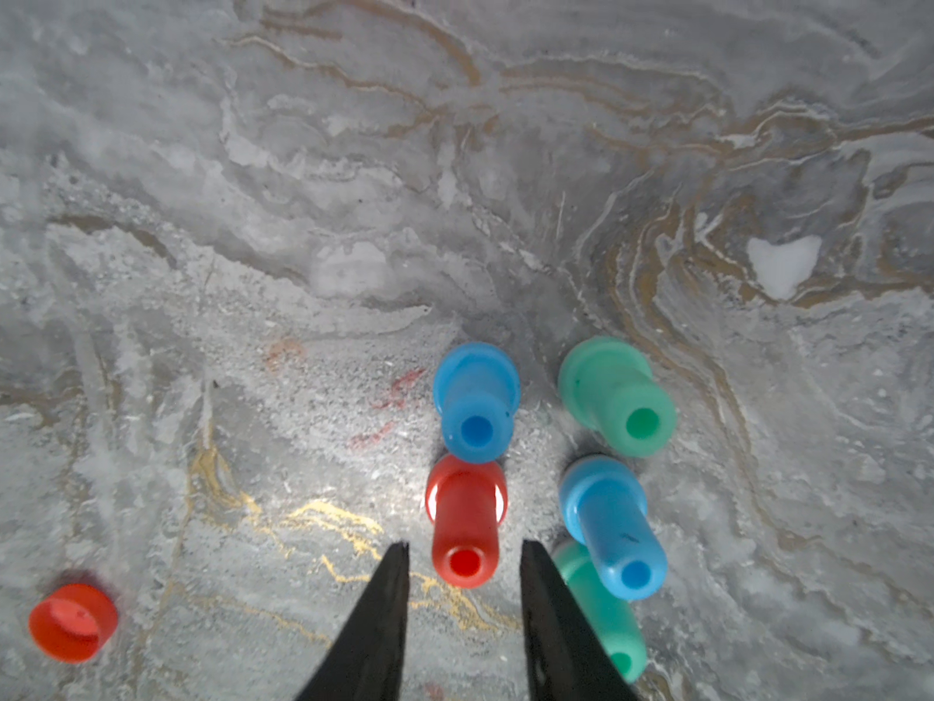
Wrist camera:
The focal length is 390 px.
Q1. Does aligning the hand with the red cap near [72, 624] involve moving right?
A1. no

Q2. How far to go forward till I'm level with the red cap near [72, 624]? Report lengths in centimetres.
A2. 2.2 cm

